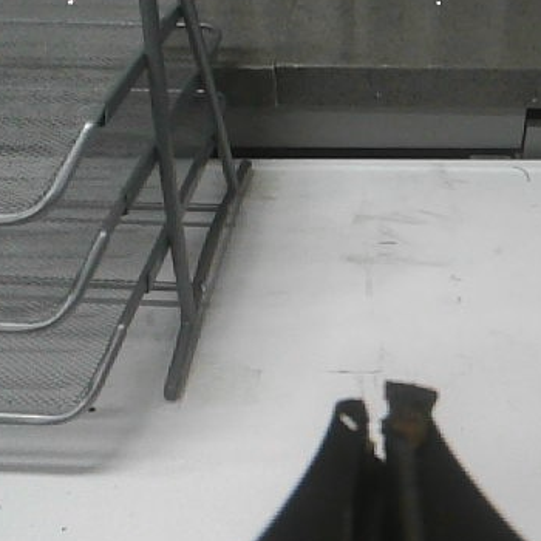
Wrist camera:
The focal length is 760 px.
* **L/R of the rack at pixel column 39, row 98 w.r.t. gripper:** Left.
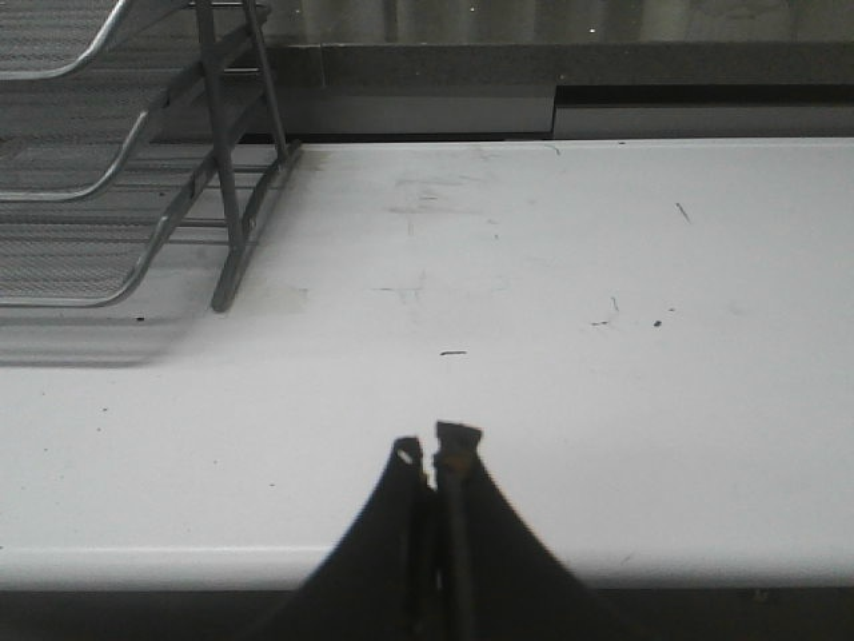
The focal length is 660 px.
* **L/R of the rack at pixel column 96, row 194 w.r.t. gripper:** Left.
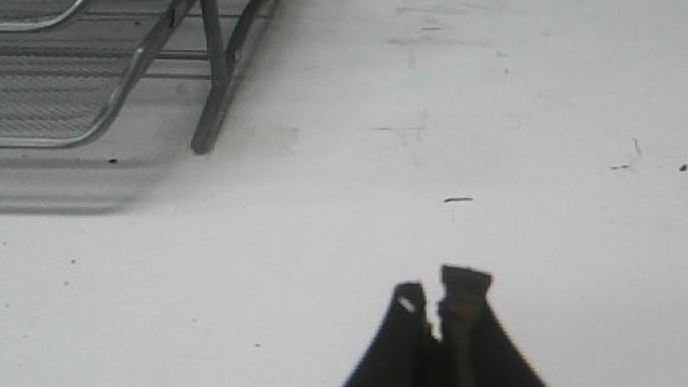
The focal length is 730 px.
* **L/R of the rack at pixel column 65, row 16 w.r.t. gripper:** Left.
